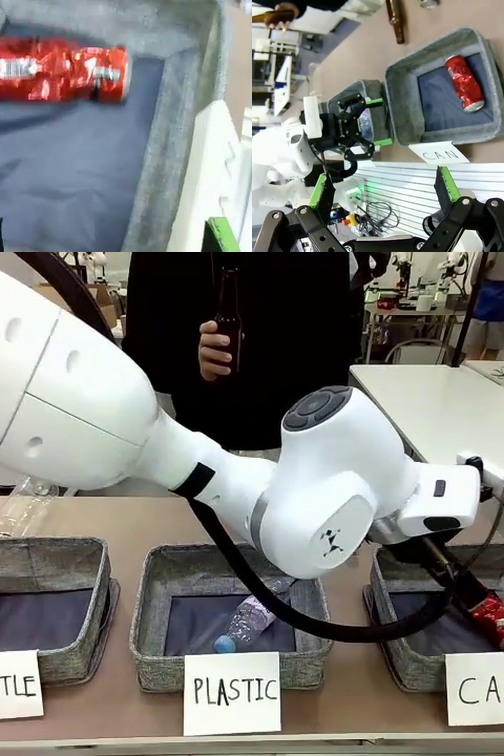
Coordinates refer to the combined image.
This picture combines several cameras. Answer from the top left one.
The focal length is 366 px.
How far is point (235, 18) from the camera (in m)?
0.367
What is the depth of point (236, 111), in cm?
33.6
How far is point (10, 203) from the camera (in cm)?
30.3
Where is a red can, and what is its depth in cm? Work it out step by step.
Location: (53, 71)
Endpoints: (52, 102), (52, 38)
Apparent span = 102 - 38 = 64 px
Actual span ≈ 5.6 cm
Depth = focal length · actual span / apparent span = 366 · 5.6 / 64 = 32.0 cm
